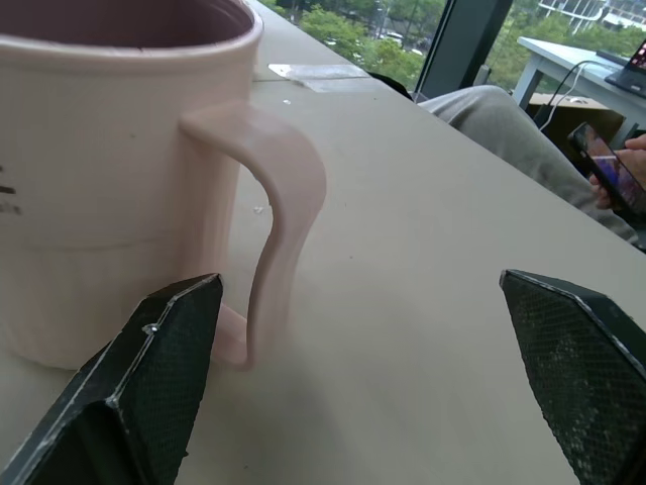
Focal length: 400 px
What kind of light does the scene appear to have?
Soft daylight from the windows
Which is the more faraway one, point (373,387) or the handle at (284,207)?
point (373,387)
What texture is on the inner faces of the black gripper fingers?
A fine grid-like texture
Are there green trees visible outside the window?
Yes, green trees can be seen through the window.
